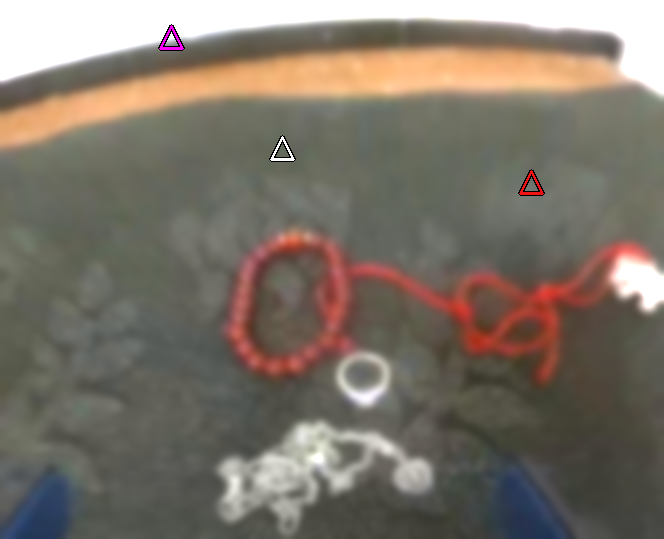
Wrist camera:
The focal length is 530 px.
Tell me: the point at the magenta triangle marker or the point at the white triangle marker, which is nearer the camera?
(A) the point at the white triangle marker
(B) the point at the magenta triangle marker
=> A
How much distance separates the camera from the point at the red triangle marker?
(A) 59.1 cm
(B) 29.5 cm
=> B
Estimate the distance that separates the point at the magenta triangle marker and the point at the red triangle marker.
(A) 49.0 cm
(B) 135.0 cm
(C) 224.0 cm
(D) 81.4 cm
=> B
